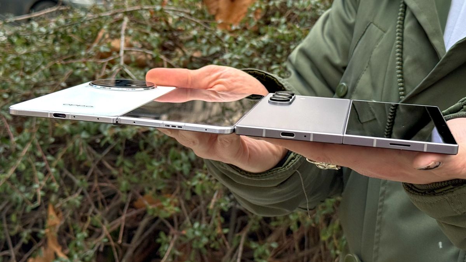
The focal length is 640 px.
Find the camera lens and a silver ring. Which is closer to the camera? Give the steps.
Camera lens: pixel (122, 85), depth ≈ 48.9 cm
Silver ring: pixel (324, 165), depth ≈ 40.8 cm
Compare the depths: 40.8 < 48.9
Closer: silver ring
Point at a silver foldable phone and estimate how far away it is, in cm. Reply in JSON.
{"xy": [348, 123], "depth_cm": 39.0}
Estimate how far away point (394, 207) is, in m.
0.479
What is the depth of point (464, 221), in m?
0.392
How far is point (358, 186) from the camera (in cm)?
52.1
